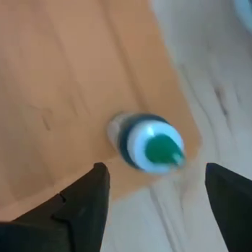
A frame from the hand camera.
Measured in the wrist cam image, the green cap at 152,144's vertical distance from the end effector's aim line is 0.3 inches up.
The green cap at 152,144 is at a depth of 4.6 inches.
